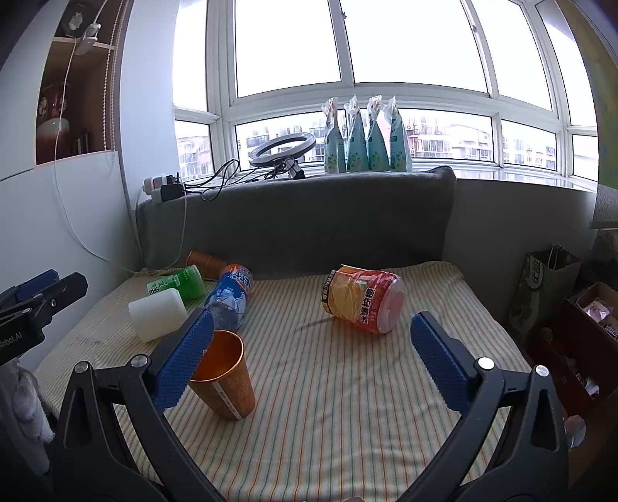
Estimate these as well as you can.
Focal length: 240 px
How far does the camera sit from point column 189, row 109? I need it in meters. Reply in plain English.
0.853m.
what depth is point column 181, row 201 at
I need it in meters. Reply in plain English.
Roughly 0.526m from the viewpoint.
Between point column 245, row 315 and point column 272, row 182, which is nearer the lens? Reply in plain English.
It's point column 245, row 315.
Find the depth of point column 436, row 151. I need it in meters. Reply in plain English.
Approximately 1.107m.
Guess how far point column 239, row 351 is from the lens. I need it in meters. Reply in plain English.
0.204m.
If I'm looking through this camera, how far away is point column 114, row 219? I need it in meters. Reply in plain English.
It's 0.523m away.
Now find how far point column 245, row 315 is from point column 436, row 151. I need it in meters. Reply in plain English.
1.258m or so.
